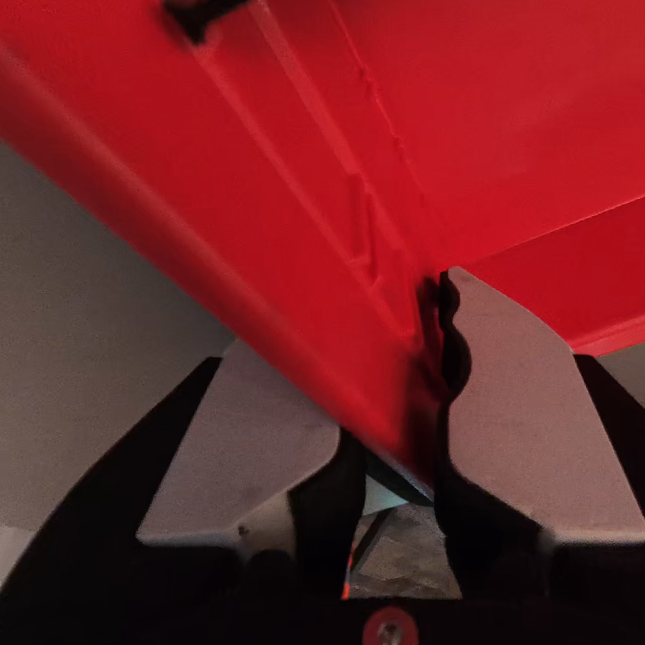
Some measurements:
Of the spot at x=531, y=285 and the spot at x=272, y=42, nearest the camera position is the spot at x=272, y=42.
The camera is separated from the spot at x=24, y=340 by 223 mm.
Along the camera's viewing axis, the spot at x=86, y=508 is 75 mm out.
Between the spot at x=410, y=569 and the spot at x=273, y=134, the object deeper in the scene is the spot at x=410, y=569.
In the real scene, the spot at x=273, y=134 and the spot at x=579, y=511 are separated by 70 mm, point to point.
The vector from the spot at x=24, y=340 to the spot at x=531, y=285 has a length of 207 mm.
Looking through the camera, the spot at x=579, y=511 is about 62 mm away.
